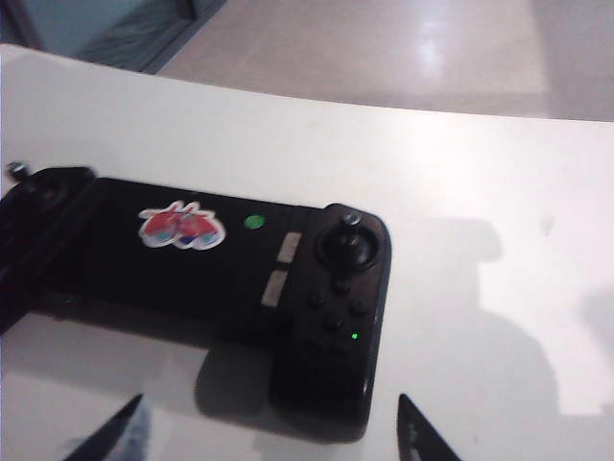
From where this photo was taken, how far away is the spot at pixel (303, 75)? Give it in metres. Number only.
1.734

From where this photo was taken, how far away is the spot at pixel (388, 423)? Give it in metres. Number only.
0.188

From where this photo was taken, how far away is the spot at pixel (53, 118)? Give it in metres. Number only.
0.352

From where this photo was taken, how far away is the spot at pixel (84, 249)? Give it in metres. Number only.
0.220

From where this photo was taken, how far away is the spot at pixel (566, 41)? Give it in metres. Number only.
1.849

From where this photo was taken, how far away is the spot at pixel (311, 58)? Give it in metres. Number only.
1.832

